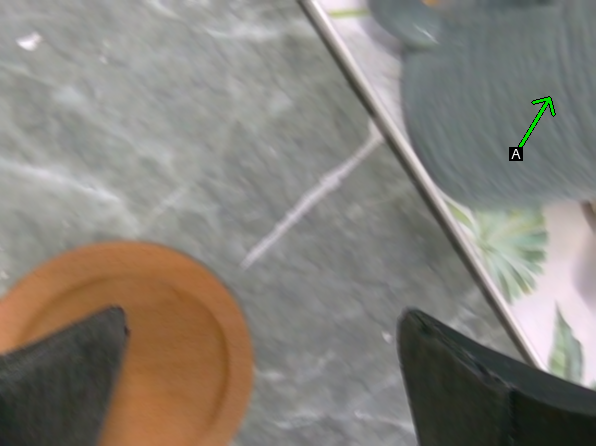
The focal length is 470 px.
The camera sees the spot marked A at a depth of 5.6 in.
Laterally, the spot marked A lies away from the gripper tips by 3.5 in to the right.
